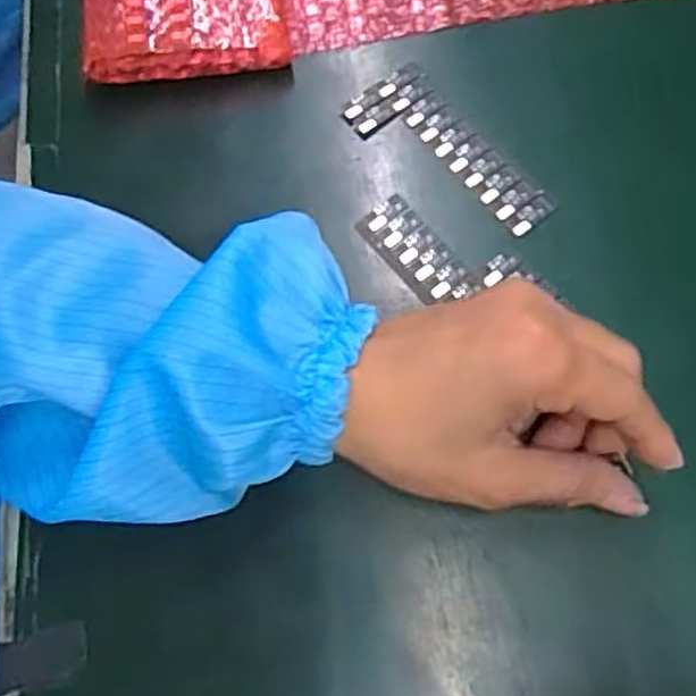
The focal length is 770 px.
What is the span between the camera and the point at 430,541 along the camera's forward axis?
294mm

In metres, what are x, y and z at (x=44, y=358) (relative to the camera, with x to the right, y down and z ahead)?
(-0.103, 0.003, 0.263)

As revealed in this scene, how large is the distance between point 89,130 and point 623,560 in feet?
0.973

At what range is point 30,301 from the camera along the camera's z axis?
26.6 cm

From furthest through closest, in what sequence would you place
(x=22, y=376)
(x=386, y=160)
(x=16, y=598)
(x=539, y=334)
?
(x=386, y=160) > (x=16, y=598) > (x=22, y=376) > (x=539, y=334)

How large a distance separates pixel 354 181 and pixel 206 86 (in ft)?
0.292

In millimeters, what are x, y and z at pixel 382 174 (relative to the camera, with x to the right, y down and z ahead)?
(15, -79, 340)

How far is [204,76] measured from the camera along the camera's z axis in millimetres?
354

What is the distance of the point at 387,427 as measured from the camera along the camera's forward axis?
0.256 m

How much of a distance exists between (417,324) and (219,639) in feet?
0.446

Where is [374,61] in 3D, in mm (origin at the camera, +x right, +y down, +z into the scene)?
(12, -136, 355)

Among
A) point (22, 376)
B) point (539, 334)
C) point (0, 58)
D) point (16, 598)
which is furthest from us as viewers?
point (0, 58)

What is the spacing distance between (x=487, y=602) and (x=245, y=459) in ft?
0.351

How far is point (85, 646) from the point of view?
293mm

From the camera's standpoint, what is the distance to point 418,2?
367 mm

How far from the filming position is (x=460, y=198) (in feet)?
1.107

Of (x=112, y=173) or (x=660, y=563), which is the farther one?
(x=112, y=173)

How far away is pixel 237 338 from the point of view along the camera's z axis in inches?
9.81

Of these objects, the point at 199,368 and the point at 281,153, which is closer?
the point at 199,368

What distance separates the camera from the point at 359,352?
0.265 meters

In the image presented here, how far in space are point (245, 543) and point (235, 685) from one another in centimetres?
4.7

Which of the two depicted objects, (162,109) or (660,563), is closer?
(660,563)

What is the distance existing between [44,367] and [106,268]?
0.132ft
